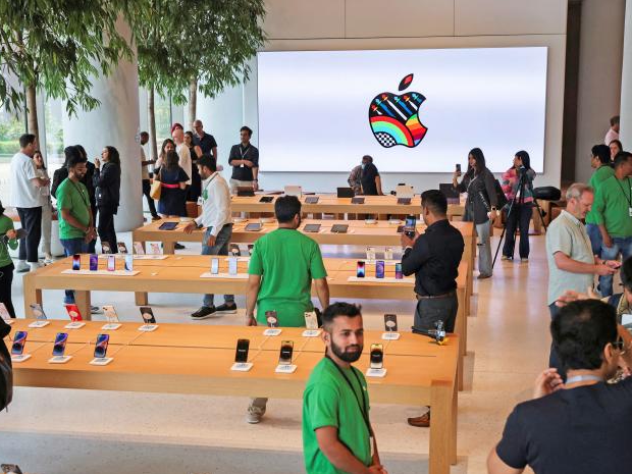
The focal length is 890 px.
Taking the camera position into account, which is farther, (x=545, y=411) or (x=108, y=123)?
(x=108, y=123)

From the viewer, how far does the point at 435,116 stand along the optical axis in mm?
17444

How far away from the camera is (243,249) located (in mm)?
9915

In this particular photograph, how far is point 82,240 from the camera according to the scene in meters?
8.58

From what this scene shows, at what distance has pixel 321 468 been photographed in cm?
316

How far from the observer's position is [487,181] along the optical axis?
9.78 metres

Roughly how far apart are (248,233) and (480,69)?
936 centimetres

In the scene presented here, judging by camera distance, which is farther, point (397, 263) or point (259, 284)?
point (397, 263)

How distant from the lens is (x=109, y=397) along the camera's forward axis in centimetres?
628

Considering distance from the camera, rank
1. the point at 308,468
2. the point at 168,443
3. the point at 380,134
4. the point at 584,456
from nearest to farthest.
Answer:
the point at 584,456, the point at 308,468, the point at 168,443, the point at 380,134

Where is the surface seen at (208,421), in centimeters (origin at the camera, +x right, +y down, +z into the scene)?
(-70, 120, 579)

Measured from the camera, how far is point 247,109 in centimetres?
1826

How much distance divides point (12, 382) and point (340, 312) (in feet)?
6.46

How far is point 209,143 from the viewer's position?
49.9 feet

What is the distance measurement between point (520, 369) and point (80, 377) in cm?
370

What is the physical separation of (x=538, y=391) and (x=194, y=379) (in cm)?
212

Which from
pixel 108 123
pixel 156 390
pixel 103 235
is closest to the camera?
pixel 156 390

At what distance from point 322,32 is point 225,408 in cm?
1271

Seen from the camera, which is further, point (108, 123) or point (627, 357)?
point (108, 123)

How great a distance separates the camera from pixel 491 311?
886cm

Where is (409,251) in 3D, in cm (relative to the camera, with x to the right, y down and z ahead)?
(62, 9, 588)

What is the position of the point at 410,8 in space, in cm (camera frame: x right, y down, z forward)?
(182, -442, 1723)

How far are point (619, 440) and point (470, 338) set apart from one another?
531 centimetres
